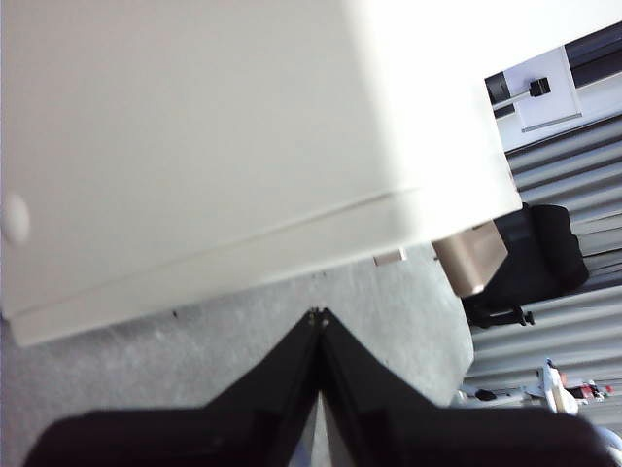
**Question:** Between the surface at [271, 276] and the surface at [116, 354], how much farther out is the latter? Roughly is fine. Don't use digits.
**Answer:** thirteen centimetres

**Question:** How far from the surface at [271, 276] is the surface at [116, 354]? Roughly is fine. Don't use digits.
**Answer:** seventeen centimetres

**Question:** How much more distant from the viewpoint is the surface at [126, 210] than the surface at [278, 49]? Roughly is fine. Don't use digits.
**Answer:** three centimetres

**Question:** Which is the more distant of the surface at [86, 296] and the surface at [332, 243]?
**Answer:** the surface at [86, 296]

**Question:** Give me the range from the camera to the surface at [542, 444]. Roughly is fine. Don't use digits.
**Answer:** five centimetres

